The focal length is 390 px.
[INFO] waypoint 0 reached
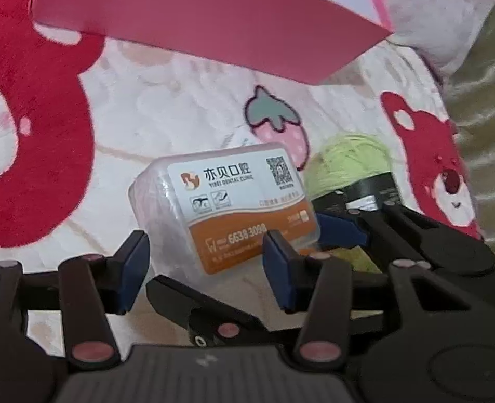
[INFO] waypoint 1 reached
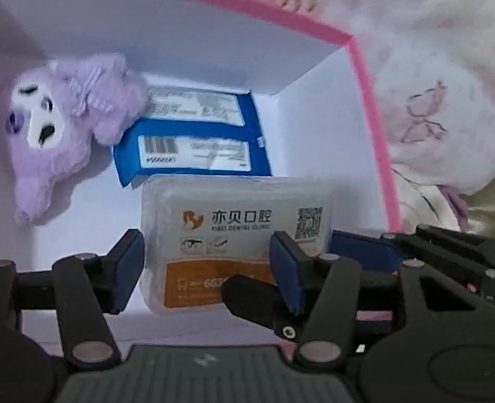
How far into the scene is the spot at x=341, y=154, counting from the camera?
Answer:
28.0 centimeters
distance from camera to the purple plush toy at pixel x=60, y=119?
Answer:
20.1 centimeters
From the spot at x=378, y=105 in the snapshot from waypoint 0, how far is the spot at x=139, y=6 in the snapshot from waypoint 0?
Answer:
30.8 centimeters
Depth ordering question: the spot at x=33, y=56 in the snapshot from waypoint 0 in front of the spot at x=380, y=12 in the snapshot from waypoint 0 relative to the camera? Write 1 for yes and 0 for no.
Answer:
1
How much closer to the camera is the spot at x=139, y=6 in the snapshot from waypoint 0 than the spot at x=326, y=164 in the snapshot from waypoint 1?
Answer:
6.3 centimeters
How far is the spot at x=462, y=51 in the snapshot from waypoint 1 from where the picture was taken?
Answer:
31.2 centimeters
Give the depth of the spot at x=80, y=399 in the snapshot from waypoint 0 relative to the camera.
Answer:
5.1 centimeters
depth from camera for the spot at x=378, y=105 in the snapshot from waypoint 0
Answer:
43.5 centimeters
